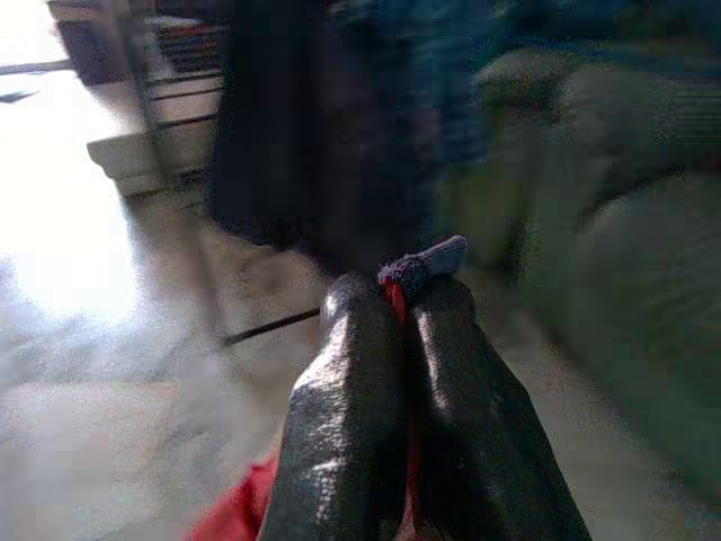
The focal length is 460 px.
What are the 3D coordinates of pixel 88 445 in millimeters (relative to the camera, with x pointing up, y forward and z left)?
(-317, 815, 498)

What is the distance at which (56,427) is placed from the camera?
836 mm

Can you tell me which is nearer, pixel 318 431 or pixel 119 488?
pixel 318 431

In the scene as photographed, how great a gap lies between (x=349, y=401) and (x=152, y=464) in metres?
0.880

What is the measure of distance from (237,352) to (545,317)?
0.638 meters

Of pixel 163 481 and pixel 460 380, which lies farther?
pixel 163 481

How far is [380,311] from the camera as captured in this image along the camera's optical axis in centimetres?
7.5

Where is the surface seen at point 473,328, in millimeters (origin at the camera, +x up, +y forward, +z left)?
(-9, 73, -17)

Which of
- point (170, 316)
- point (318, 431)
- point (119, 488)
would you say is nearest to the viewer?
point (318, 431)

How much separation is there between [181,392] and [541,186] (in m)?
0.796

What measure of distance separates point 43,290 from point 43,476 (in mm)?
463

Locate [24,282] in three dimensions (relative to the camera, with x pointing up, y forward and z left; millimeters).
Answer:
(-31, 1082, 815)

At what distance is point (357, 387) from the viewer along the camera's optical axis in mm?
61

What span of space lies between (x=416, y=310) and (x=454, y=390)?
0.80 inches

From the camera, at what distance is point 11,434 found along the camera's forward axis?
830 millimetres

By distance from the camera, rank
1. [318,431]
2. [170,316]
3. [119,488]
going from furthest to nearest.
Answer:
[170,316], [119,488], [318,431]

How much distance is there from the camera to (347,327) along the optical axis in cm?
7.1

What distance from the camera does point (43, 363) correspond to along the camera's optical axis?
0.920 m

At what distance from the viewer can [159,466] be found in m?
0.788

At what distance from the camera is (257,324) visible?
1.006 metres

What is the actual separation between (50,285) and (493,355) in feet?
4.167

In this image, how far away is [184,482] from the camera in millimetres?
769

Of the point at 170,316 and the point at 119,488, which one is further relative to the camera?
the point at 170,316
